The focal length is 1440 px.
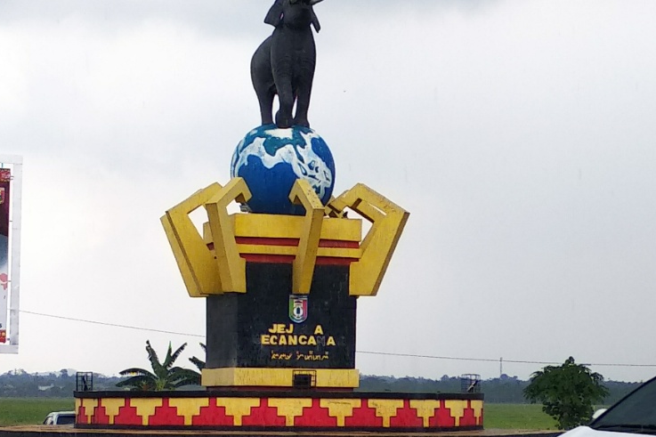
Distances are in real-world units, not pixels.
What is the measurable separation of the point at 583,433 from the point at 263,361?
16714mm

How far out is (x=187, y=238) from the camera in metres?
28.0

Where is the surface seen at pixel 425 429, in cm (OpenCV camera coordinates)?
(175, 379, 2561)

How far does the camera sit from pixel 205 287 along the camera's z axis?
92.4ft

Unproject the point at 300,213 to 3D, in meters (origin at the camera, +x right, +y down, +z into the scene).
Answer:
(-0.53, -0.10, 27.87)

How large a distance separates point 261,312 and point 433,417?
3.91 metres

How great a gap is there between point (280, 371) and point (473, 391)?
3701 mm

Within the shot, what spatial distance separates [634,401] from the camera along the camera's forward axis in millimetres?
11246

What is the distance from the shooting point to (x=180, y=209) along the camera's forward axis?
28.0 metres

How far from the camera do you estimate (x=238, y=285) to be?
27.0m

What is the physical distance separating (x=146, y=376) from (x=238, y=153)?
28.6 metres

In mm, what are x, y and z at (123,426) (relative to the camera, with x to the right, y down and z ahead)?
(-3580, 3656, 25404)

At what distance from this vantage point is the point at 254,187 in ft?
91.8

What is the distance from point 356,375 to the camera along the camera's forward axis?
27.7 metres

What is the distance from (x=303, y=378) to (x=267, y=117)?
5.55 metres

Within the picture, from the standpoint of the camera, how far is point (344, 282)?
27.9 metres

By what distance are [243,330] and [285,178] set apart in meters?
3.07

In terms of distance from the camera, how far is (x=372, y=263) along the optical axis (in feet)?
91.8
